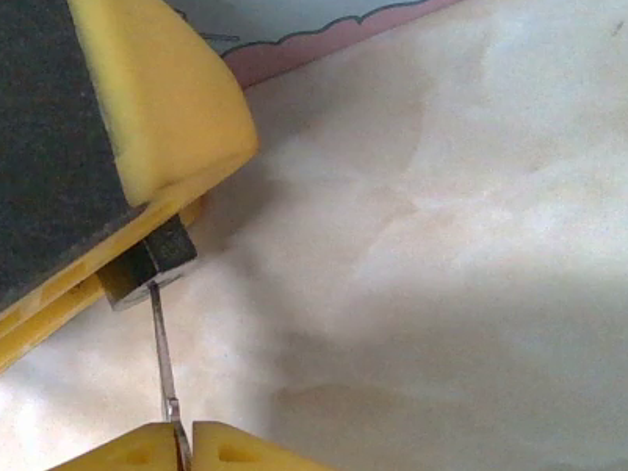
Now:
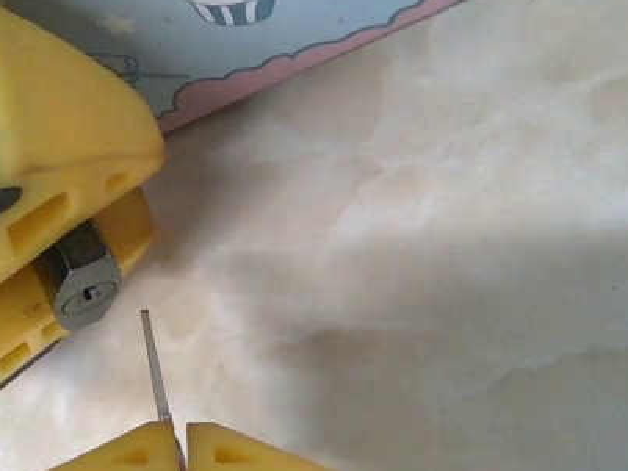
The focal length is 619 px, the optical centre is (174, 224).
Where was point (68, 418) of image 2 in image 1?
[35, 431]
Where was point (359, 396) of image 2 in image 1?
[365, 463]
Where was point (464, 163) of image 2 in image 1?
[513, 214]
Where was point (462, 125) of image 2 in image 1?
[515, 170]
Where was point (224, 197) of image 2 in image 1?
[230, 213]
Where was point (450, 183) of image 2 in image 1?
[494, 235]
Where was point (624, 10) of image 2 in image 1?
out of view
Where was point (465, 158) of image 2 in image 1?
[516, 209]
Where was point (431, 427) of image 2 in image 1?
out of view
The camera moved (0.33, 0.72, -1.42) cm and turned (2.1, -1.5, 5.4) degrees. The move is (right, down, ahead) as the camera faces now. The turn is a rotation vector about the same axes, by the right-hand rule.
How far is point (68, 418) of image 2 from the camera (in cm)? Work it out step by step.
Match in image 1: (35, 431)
Lens distortion: small
Corrected for the turn = (35, 431) rotated by (-2.1, 1.5, -5.4) degrees = (71, 467)
Disparity in y = 467 - 418 = 49 px
Pixels from centre = 467 - 224 = 243 px
Depth = (focal length * move down - pixels from centre * move ahead) / disparity = (619 * 0.72 - 243 * (-1.42)) / 49 = (445.68 - (-345.06)) / 49 = 790.74 / 49 = 16.1 cm
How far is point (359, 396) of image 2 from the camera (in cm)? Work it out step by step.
Match in image 1: (365, 463)
Lens distortion: small
Corrected for the turn = (365, 463) rotated by (-2.1, 1.5, -5.4) degrees = (409, 471)
Disparity in y = 471 - 396 = 75 px
Pixels from centre = 471 - 224 = 247 px
Depth = (focal length * move down - pixels from centre * move ahead) / disparity = (619 * 0.72 - 247 * (-1.42)) / 75 = (445.68 - (-350.74)) / 75 = 796.42 / 75 = 10.6 cm
